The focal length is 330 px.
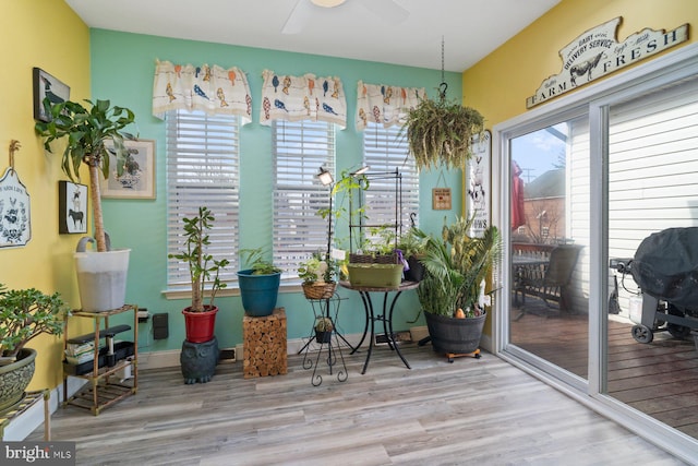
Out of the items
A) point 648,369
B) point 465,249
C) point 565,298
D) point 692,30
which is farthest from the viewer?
point 465,249

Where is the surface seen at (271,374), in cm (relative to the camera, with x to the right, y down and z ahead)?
(-63, 114, 265)

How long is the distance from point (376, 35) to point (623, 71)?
5.75ft

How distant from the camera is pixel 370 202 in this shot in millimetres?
3240

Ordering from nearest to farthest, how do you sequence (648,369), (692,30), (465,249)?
(692,30), (648,369), (465,249)

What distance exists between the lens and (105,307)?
2186 millimetres

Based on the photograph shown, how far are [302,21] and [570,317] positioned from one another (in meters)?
2.81

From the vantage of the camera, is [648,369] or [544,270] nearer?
[648,369]

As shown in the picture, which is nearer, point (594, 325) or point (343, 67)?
point (594, 325)

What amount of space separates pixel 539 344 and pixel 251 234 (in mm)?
2670

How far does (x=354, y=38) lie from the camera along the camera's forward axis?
281 centimetres

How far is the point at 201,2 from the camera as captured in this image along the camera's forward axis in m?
2.34

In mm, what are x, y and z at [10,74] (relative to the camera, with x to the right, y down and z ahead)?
(-1867, -872, 1823)

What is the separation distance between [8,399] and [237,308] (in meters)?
1.68

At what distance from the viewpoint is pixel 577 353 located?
97.8 inches

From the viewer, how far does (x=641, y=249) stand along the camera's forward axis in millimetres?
2033

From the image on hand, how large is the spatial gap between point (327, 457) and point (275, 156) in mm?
2332

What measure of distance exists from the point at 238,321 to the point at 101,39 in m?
2.55

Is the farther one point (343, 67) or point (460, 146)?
point (343, 67)

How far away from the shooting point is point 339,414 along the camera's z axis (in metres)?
2.12

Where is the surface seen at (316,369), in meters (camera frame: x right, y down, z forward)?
(-0.27, 1.14, 2.76)

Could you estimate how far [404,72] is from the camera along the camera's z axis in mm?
3301

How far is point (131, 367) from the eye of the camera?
8.78ft
